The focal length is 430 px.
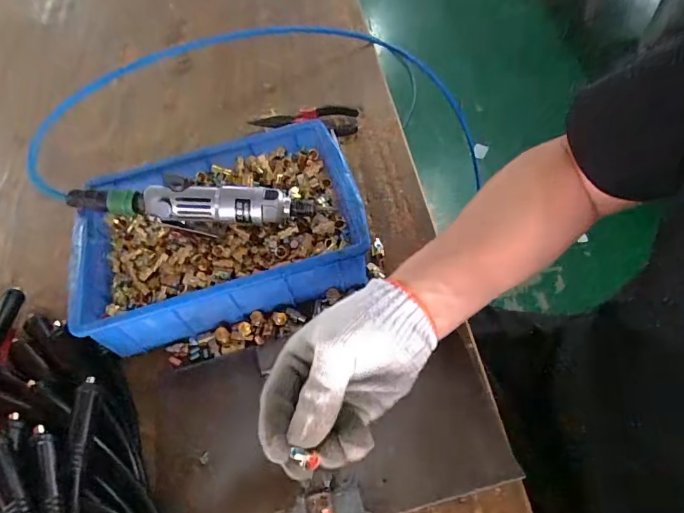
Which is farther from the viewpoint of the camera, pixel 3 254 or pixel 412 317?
pixel 3 254

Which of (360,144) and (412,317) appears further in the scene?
(360,144)

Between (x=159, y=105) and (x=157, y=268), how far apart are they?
12.71 inches

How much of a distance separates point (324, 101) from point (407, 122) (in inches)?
41.51

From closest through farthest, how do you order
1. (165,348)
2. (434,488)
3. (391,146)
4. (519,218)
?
(434,488)
(519,218)
(165,348)
(391,146)

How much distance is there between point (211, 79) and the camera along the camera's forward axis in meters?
0.700

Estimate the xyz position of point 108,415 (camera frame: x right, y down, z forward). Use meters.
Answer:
(-0.215, 0.146, 0.398)

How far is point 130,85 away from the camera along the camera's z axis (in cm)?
65.5

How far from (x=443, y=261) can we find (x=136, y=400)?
329 millimetres

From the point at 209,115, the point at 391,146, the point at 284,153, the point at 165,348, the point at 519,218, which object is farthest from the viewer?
the point at 209,115

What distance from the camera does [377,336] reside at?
0.300 metres

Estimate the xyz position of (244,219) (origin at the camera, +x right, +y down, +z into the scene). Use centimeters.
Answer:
(-10.2, -3.9, 45.5)

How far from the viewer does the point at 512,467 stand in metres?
0.373

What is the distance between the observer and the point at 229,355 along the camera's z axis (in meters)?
0.434

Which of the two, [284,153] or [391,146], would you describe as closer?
[284,153]

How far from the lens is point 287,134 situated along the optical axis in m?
0.509

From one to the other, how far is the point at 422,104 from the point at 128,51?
3.632ft

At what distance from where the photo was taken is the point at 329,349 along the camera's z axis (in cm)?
29.1

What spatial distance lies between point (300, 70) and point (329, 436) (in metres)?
0.582

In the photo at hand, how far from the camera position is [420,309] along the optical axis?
328 millimetres

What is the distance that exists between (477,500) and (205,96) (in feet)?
2.156

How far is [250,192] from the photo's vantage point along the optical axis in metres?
0.453

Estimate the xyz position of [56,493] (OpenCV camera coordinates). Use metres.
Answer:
(-0.212, 0.175, 0.320)
